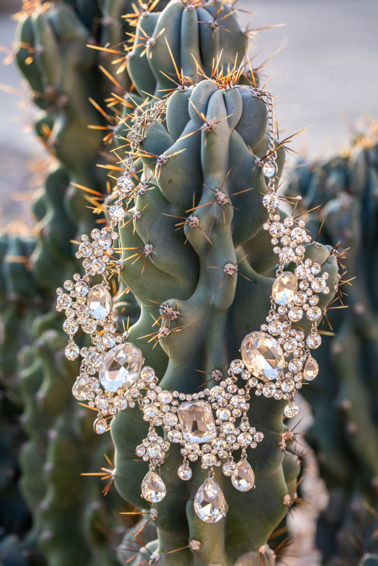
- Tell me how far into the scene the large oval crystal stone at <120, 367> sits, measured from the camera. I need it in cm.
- It's roughly 42.3 cm from the lens.
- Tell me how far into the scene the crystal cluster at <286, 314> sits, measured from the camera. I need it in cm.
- It's roughly 43.0 cm from the lens.
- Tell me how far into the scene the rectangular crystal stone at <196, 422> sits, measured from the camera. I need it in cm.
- It's roughly 41.3 cm from the lens.
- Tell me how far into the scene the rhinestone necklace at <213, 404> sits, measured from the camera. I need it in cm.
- It's roughly 41.8 cm from the lens.
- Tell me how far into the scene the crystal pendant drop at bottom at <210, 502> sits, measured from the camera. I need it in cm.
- It's roughly 42.0 cm from the lens.
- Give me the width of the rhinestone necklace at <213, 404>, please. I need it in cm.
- Around 12.5 cm, I'd say.
